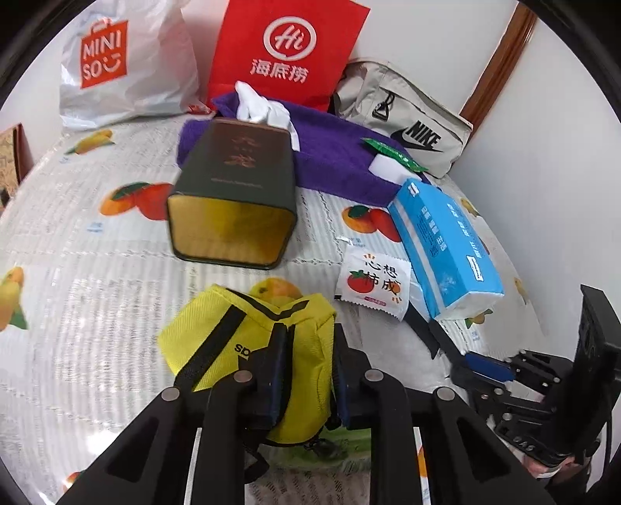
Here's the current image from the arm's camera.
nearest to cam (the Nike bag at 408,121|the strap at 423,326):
strap
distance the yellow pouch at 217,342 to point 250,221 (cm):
7.1
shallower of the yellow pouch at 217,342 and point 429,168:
yellow pouch at 217,342
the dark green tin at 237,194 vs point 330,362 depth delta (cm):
2.5
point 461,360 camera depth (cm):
17.3
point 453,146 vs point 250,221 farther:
point 453,146
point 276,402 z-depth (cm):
6.8
